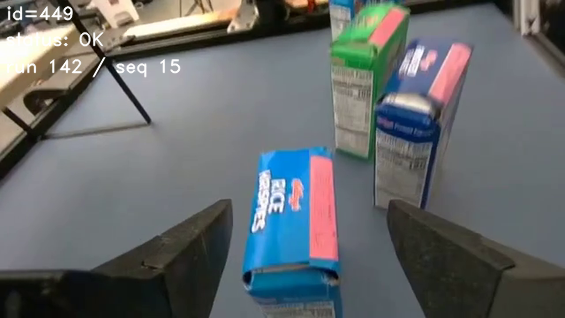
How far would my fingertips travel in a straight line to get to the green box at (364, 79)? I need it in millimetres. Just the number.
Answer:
146
